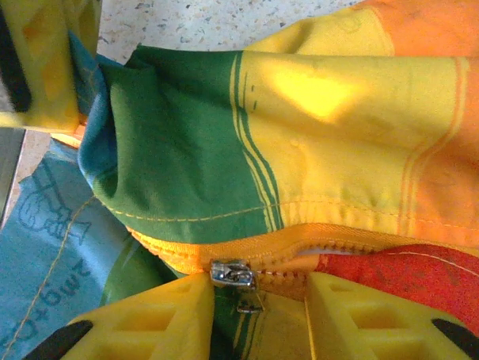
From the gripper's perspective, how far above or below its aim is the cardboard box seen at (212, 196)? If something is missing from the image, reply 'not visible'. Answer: not visible
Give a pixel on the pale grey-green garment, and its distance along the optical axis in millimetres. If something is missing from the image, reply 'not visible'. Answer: not visible
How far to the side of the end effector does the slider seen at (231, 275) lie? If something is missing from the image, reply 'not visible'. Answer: 8 millimeters left
